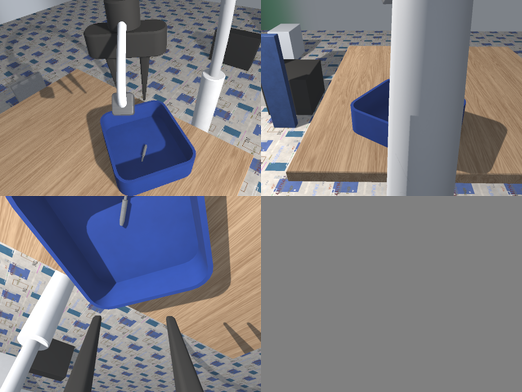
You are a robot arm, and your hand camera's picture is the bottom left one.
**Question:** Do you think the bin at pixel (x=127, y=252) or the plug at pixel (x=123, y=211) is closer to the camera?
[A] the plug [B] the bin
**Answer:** A

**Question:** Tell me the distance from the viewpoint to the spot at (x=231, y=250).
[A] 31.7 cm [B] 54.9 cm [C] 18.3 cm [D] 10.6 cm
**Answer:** A

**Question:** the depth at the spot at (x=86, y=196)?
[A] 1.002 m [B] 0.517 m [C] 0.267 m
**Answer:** C

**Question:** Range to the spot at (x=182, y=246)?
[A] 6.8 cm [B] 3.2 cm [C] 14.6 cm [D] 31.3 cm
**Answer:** D

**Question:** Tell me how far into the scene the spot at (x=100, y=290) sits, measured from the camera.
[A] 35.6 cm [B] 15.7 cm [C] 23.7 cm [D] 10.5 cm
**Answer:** A

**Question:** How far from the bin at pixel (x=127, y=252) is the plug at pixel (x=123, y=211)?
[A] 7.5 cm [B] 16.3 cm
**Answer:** A

